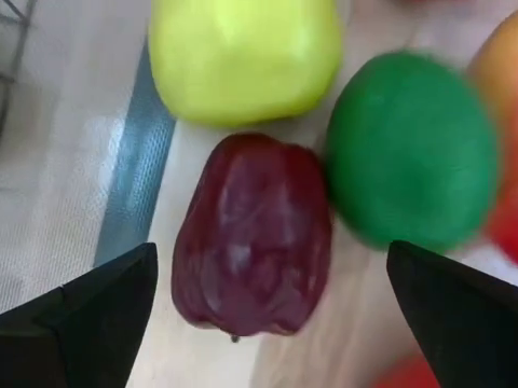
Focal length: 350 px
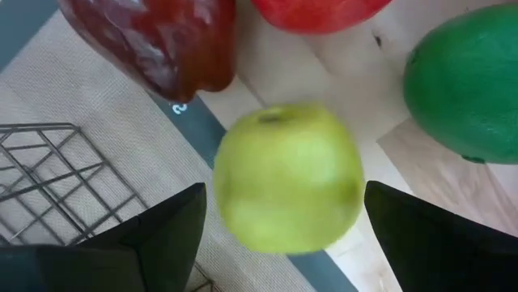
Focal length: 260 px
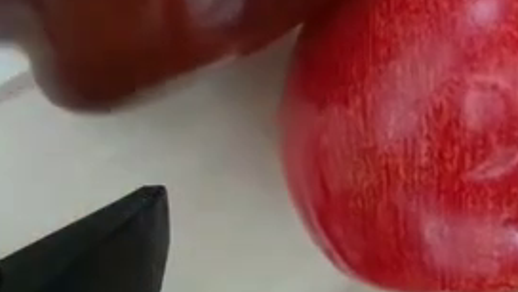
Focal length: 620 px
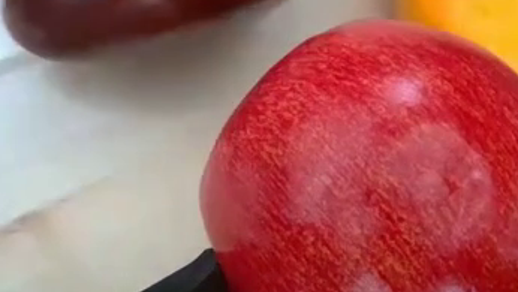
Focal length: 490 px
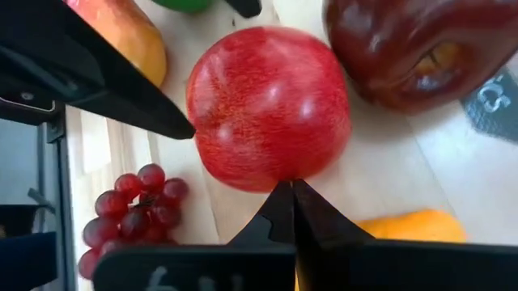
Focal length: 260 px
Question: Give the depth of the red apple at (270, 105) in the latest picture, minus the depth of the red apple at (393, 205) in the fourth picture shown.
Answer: 2.2 cm

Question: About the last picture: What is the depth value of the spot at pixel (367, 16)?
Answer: approx. 10.2 cm

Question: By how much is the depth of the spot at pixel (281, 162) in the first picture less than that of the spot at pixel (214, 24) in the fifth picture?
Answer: 7.8 cm

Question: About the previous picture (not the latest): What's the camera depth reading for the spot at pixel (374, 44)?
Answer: approx. 8.8 cm

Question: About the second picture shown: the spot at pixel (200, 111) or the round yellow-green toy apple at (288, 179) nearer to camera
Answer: the round yellow-green toy apple at (288, 179)

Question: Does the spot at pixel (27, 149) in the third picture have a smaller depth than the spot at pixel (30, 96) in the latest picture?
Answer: yes

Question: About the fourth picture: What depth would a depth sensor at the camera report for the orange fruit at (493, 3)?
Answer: approx. 15.7 cm

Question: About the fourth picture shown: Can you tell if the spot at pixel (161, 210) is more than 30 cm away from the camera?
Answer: no

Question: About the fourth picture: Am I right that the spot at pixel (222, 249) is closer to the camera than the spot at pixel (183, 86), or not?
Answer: yes

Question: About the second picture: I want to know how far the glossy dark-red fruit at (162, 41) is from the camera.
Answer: approx. 10.5 cm

